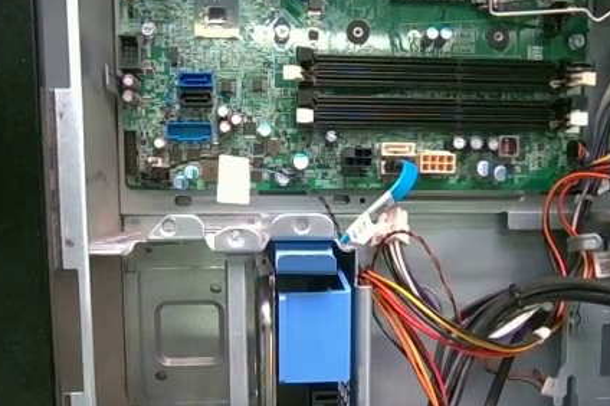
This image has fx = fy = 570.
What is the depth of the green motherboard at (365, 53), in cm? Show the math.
Real span ≈ 24.8 cm
Opposite edges: (118, 53), (586, 53)
Span in pixels = 586 − 118 = 468 px
Distance from the camera = focal length × real span / span in pixels = 570 × 24.8 / 468 = 30.2 cm
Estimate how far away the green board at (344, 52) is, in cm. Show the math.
Real span ≈ 24.7 cm
Opposite edges: (121, 52), (586, 52)
Span in pixels = 586 − 121 = 465 px
Distance from the camera = focal length × real span / span in pixels = 570 × 24.7 / 465 = 30.3 cm
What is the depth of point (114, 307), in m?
0.291
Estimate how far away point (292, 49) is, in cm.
29.4
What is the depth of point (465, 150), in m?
0.303
